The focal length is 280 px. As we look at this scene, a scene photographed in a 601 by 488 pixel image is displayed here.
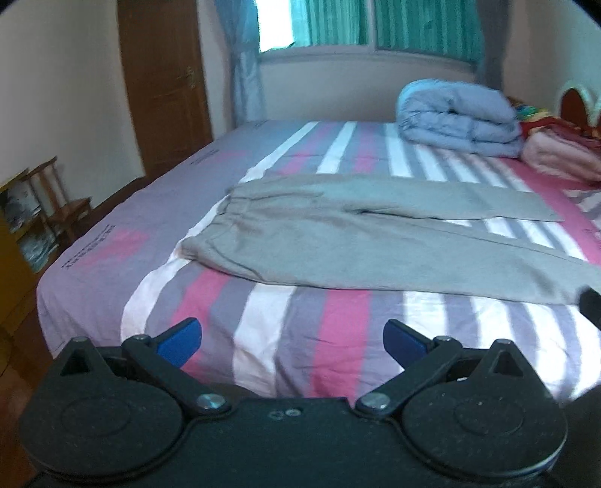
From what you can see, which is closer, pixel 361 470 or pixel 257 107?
pixel 361 470

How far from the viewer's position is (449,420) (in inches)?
1.89

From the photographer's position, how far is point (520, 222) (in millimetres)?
365

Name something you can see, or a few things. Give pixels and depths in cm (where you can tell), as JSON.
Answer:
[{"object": "striped bed sheet", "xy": [286, 338]}, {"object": "wooden chair", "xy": [56, 199]}, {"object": "door", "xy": [165, 83], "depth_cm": 156.4}]

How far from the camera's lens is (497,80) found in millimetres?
1166

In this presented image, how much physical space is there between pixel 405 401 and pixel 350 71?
6.484 ft

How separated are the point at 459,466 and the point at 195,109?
207.7 cm

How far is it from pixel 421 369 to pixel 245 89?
1823mm

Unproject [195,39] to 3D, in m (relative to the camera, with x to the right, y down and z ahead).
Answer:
(-0.654, -1.518, 1.380)

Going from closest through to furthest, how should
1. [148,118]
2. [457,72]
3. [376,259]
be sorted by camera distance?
[376,259] → [457,72] → [148,118]

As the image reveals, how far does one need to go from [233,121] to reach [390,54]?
45.77 inches

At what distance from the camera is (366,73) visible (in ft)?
4.92

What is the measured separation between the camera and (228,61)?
57.94 inches

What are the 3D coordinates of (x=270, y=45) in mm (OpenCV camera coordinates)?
(-143, -1498, 1512)

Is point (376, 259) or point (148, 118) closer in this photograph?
point (376, 259)

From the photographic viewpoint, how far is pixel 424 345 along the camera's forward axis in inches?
3.75

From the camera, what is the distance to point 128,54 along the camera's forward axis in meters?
1.44

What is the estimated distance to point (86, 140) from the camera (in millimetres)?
1479
